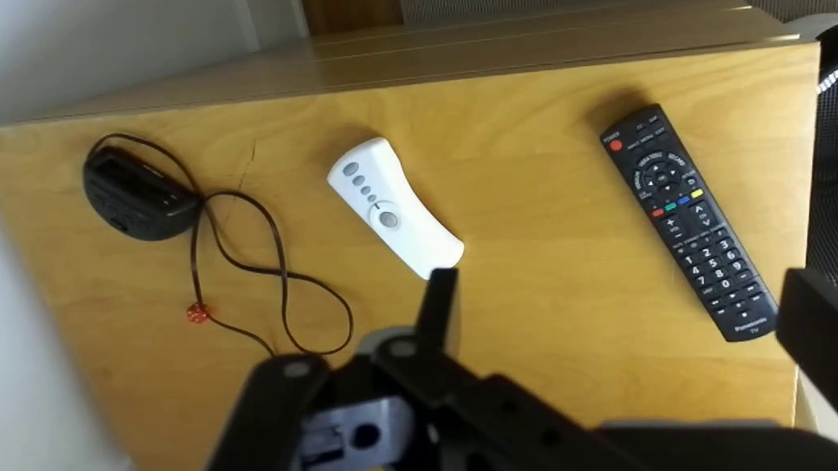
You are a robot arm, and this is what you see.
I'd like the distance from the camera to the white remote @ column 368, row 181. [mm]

489 mm

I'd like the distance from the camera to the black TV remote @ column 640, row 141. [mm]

436 mm

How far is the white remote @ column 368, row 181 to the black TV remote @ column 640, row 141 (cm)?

22 cm

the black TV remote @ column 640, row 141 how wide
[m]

0.05 m

